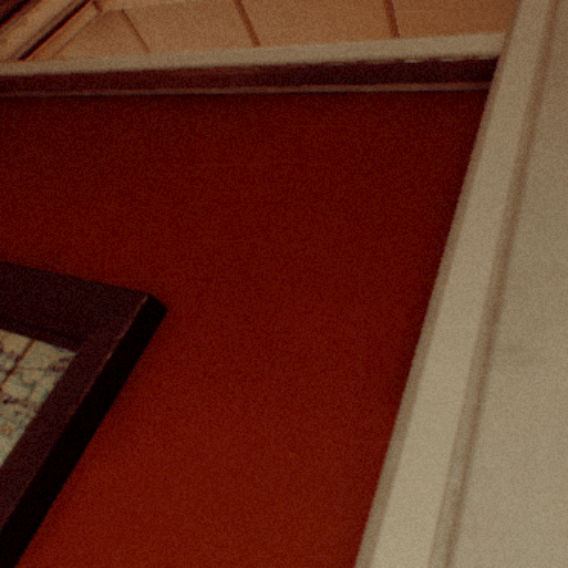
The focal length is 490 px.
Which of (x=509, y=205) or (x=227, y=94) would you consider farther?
(x=227, y=94)

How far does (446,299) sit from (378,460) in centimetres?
18

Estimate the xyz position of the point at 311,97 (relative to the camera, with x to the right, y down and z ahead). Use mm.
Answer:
(57, -371, 935)

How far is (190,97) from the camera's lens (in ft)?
3.60

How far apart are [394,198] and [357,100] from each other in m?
0.27

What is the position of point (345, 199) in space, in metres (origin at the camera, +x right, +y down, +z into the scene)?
(0.10, -0.13, 0.75)

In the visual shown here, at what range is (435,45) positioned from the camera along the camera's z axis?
0.79 metres

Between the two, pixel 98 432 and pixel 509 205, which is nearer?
pixel 509 205

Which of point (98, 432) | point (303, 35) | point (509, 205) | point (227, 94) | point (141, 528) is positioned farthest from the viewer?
point (303, 35)

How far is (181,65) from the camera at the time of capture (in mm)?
1065

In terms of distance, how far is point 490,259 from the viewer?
52 cm

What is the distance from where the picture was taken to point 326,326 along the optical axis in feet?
2.11

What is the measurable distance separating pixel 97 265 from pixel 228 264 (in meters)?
0.26

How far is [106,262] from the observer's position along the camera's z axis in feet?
2.88

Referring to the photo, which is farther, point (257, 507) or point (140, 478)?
point (140, 478)

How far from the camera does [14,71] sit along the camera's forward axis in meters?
1.37

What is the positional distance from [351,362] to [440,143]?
1.27 ft

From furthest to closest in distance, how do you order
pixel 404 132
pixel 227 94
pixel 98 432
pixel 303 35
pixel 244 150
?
pixel 303 35
pixel 227 94
pixel 244 150
pixel 404 132
pixel 98 432

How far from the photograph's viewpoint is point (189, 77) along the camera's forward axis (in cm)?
106

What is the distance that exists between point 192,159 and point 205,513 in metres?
0.63

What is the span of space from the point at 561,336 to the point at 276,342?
346 mm

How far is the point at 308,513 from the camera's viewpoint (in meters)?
0.53

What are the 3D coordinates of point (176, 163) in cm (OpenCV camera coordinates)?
(-21, -24, 97)
